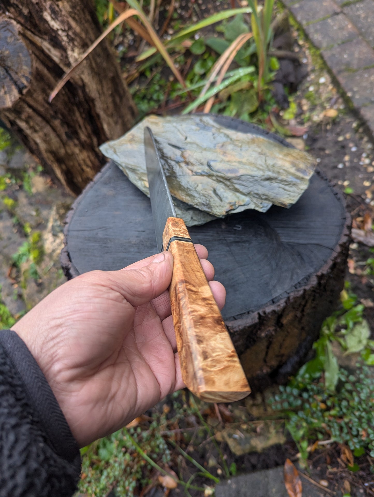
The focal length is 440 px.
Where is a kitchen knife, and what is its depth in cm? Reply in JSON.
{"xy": [191, 300], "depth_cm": 29.7}
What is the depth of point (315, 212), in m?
0.445
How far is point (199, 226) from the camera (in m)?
0.445
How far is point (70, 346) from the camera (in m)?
0.320
